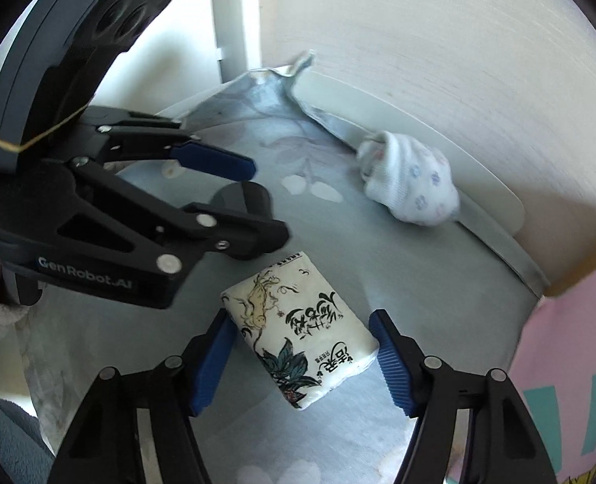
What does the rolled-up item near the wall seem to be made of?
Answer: It seems to be made of soft, patterned fabric.
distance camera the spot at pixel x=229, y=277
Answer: ~124mm
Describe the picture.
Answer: A gripper with blue pads is around a small, cream-coloured package with black writing on a grey cloth, with another black gripper at the left and a rolled white fabric item near the wall.
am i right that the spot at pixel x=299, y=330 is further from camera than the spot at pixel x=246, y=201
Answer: No
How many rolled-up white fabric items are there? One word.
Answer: One
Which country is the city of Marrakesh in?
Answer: Morocco
